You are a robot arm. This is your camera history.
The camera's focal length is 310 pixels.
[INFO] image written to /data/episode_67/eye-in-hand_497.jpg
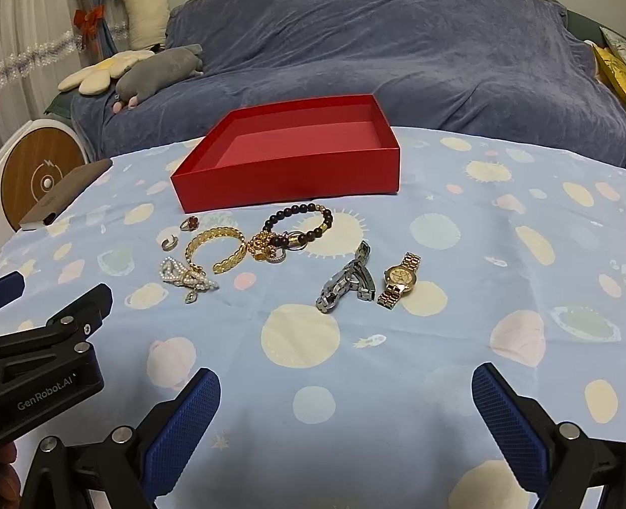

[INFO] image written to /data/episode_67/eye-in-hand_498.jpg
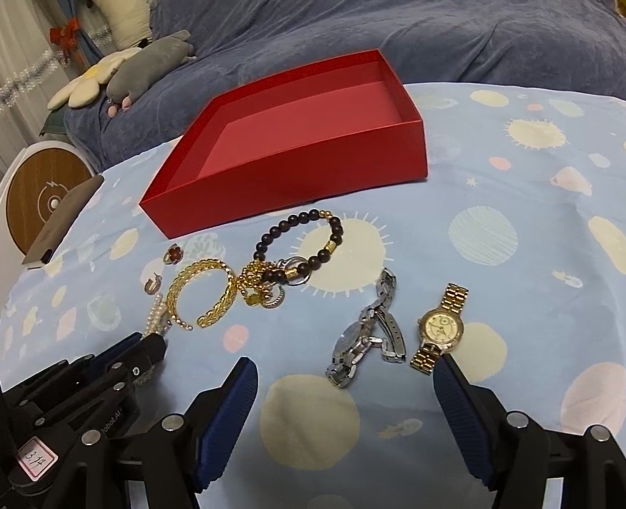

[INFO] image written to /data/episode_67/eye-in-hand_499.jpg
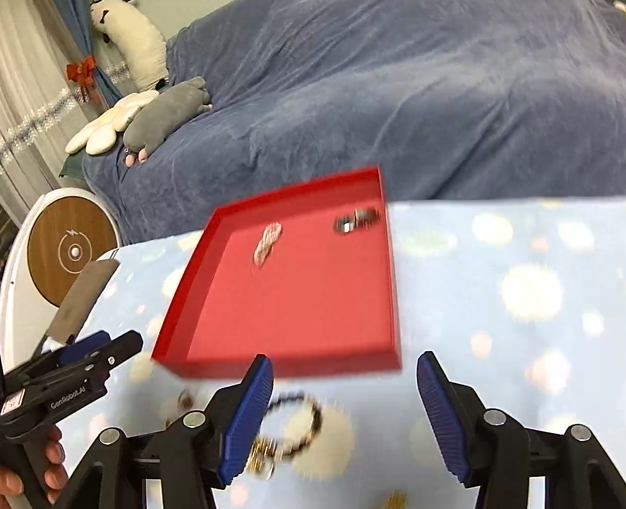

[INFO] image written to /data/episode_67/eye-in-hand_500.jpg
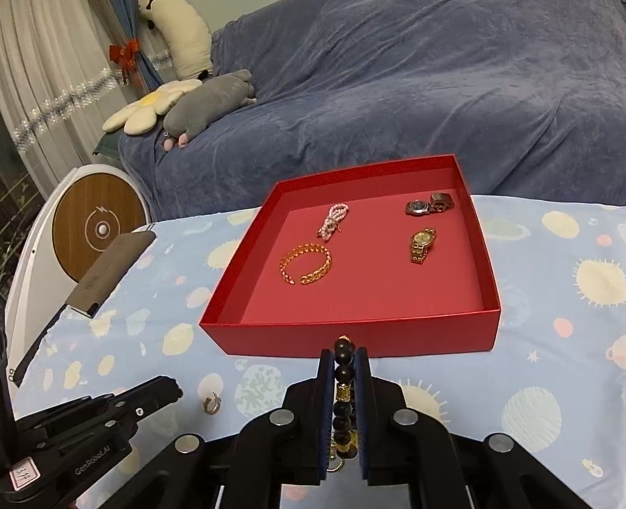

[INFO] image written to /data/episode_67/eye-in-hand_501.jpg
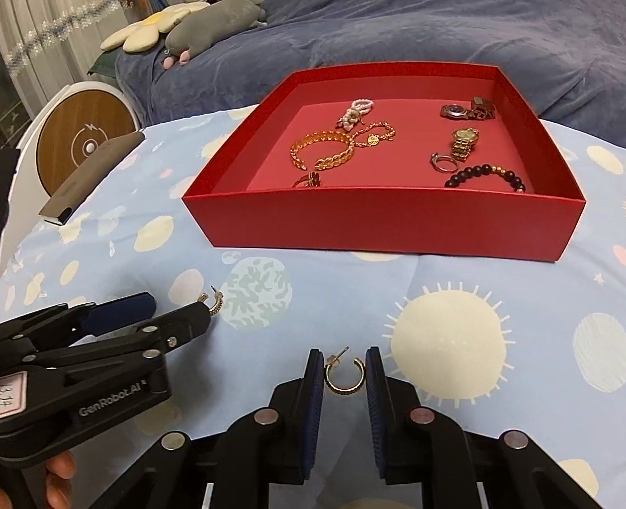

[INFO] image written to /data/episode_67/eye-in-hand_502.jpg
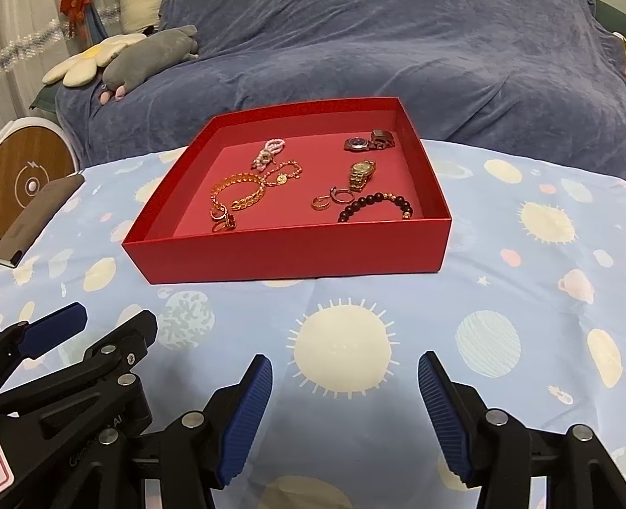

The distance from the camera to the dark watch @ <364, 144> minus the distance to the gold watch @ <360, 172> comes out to fifty millimetres.
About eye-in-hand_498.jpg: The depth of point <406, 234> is one hundred ninety-six millimetres.
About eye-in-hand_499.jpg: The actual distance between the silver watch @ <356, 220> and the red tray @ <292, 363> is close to two hundred three millimetres.
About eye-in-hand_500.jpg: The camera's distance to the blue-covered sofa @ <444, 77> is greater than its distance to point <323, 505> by six hundred thirty millimetres.
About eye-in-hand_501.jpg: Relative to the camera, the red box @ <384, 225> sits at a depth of one hundred sixty-six millimetres.
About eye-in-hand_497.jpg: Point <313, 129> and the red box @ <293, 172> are two hundred twenty-one millimetres apart.
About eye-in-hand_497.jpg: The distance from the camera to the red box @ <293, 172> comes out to two hundred ninety-seven millimetres.
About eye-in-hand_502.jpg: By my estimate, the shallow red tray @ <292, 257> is two hundred eight millimetres from the camera.
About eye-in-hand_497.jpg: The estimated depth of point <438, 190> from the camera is three hundred twelve millimetres.
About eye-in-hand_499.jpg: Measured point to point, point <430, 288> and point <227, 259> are two hundred seventy-four millimetres apart.
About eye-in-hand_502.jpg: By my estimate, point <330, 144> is three hundred sixty millimetres from the camera.
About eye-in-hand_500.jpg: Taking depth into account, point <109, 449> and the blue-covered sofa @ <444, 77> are one thousand sixty-six millimetres apart.
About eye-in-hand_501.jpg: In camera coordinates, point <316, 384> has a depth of ninety-eight millimetres.
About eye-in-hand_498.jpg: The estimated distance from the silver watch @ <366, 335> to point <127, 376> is one hundred thirty millimetres.
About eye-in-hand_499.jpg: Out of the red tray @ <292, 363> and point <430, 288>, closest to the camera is the red tray @ <292, 363>.
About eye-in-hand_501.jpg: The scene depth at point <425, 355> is one hundred forty millimetres.
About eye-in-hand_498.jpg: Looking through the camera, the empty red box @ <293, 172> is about two hundred twenty millimetres away.
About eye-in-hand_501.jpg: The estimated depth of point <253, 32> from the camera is eight hundred sixty-nine millimetres.
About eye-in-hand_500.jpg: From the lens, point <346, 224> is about three hundred seventy-seven millimetres away.
